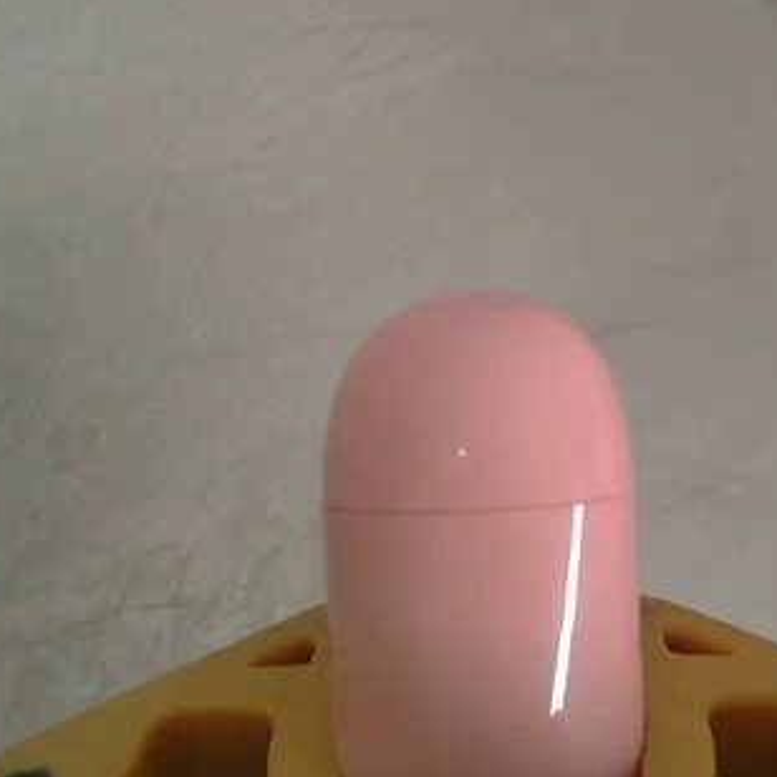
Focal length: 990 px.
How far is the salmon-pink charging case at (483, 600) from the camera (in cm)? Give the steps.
Real size ≈ 2.0 cm
Endpoints: (328, 609), (637, 593)
Size in pixels = sqrt((637 - 328)^2 + (609 - 593)^2) = 309 px
Depth = focal length * real size / size in pixels = 990 * 2.0 / 309 = 6.4 cm
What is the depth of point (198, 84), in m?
0.20
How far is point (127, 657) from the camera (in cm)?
15.0
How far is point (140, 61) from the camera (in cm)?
19.2
